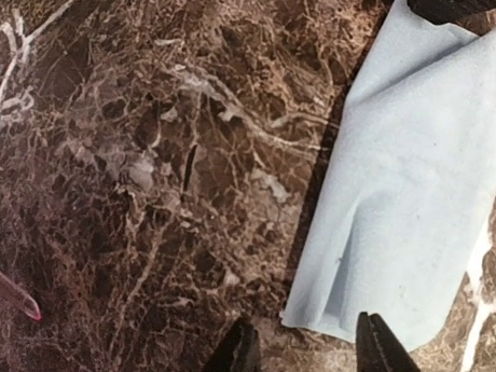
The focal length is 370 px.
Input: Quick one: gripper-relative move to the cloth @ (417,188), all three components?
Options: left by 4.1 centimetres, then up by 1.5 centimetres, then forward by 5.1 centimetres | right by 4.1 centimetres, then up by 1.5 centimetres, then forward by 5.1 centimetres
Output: right by 4.1 centimetres, then up by 1.5 centimetres, then forward by 5.1 centimetres
